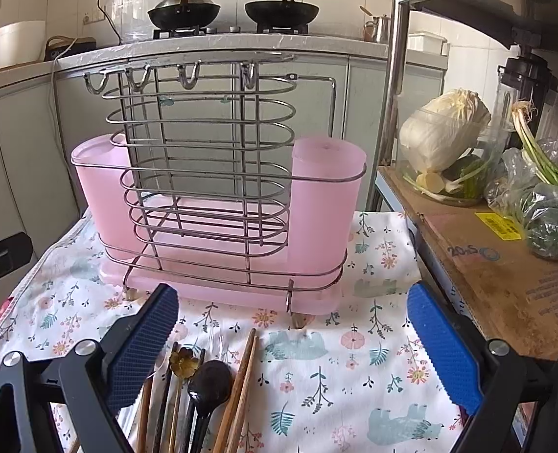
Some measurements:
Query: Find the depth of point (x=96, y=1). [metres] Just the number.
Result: 1.115
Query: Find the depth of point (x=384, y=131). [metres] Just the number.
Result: 0.579
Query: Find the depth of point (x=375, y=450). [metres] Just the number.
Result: 0.180
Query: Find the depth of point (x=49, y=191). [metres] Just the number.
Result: 0.990
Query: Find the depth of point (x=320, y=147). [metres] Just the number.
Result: 0.228
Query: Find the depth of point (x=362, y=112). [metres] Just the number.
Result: 1.001
